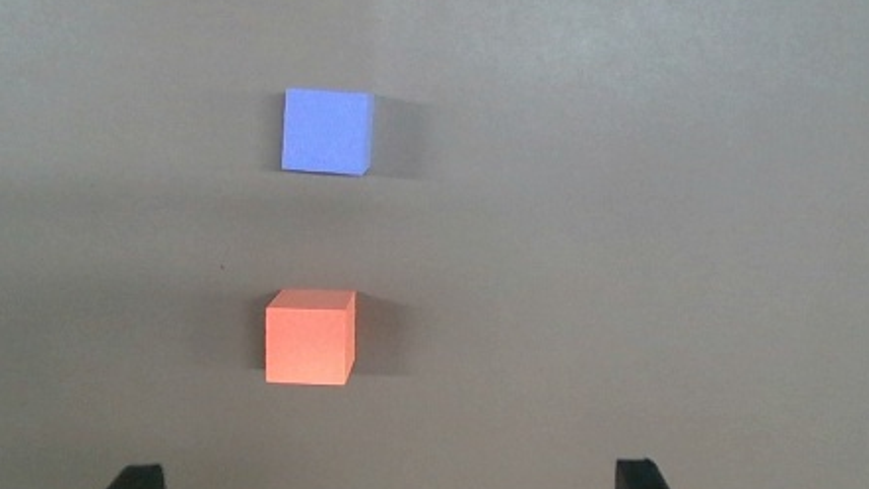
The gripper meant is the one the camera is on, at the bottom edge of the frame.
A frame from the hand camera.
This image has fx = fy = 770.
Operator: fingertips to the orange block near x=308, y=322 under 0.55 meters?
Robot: Yes.
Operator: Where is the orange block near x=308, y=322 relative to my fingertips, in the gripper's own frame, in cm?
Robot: 9 centimeters to the left, 8 centimeters down, 41 centimeters forward.
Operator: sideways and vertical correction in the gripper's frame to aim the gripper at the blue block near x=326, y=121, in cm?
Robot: 7 centimeters to the left, 7 centimeters up.
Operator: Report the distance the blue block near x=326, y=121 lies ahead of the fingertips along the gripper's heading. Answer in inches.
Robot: Approximately 16 inches.
